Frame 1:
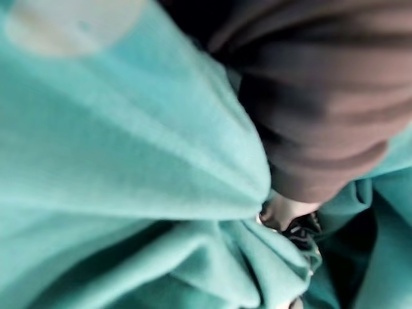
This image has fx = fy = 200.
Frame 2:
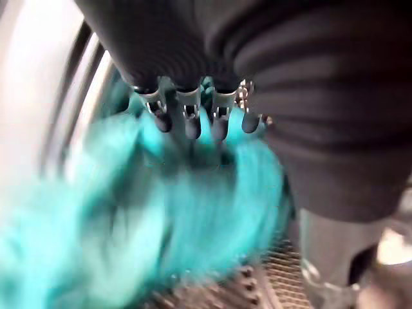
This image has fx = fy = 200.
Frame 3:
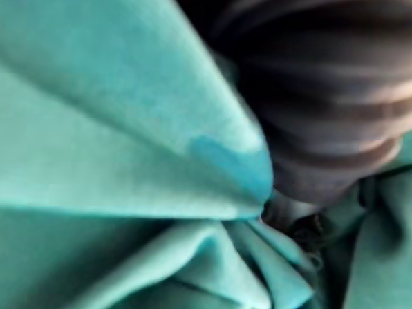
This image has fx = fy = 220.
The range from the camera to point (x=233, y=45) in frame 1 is 0.064 meters.
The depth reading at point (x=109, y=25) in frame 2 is 0.067 meters.
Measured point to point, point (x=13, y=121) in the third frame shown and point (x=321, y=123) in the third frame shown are 0.078 meters apart.
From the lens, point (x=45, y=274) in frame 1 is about 0.051 meters away.
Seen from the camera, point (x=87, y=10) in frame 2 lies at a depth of 0.062 meters.
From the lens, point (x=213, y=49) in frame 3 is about 0.069 meters away.
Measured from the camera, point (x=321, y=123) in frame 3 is 0.069 meters away.
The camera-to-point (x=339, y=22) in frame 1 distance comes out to 0.048 meters.
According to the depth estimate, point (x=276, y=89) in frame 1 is 0.070 meters from the camera.
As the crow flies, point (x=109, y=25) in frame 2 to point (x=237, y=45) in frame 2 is 0.043 meters.
